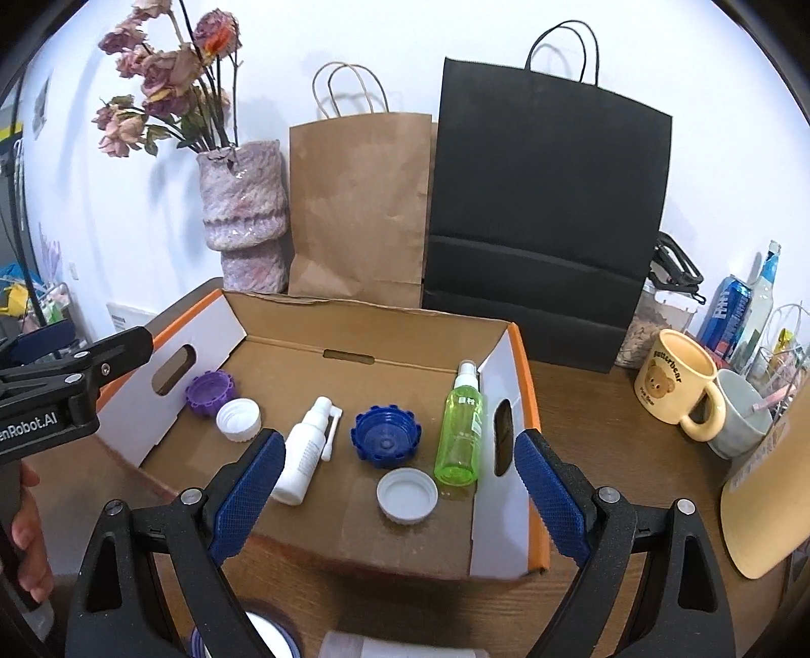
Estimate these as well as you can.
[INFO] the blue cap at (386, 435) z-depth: 23.2 centimetres
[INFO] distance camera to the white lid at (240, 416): 23.7 centimetres
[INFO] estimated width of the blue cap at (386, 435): 5.1 centimetres
